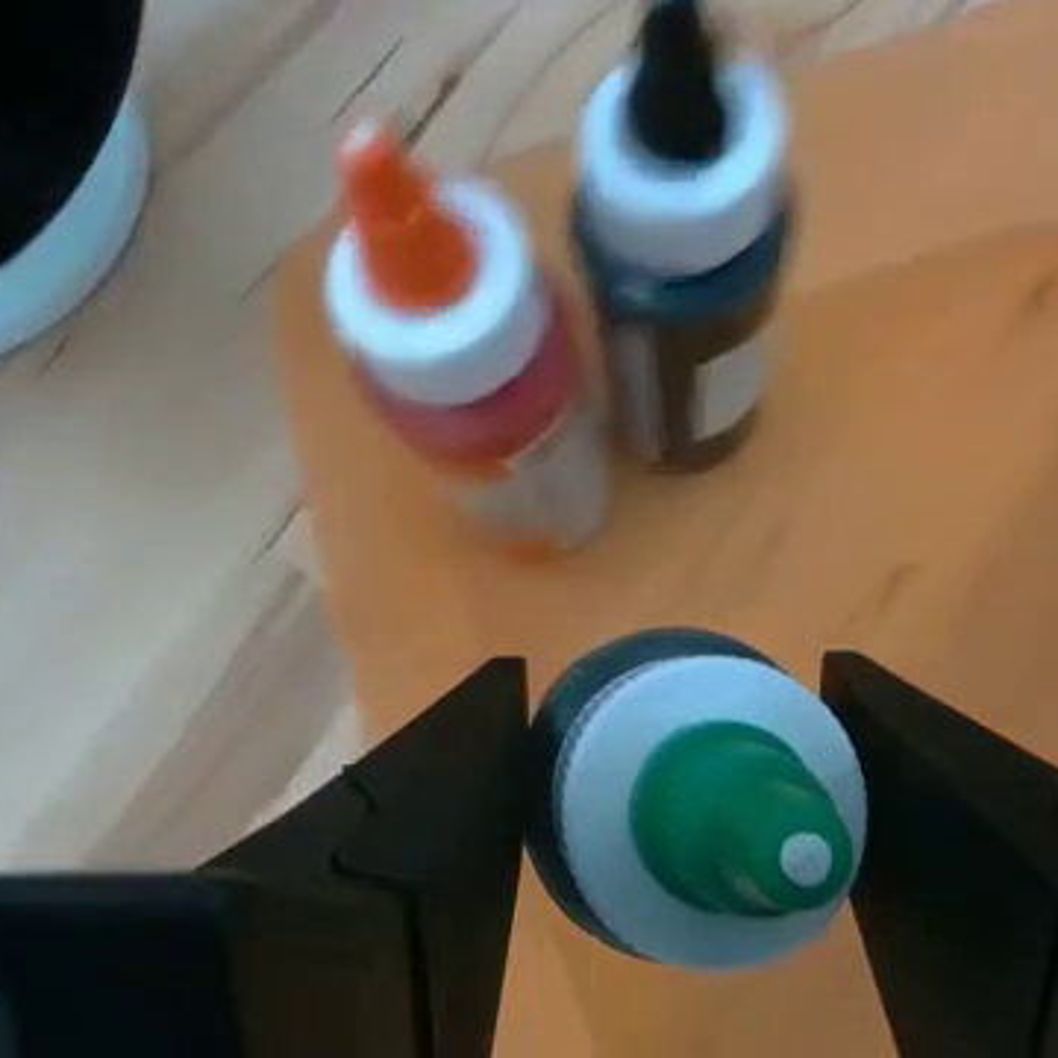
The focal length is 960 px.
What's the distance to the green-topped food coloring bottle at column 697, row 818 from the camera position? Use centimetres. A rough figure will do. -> 8 cm
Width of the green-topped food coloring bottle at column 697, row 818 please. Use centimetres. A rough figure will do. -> 3 cm
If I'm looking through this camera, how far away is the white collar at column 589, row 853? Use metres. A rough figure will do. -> 0.08 m
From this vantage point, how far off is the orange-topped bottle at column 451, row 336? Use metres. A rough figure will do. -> 0.12 m
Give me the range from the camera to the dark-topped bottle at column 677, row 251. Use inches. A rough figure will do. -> 5 in
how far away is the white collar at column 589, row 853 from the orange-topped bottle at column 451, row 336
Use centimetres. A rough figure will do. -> 7 cm
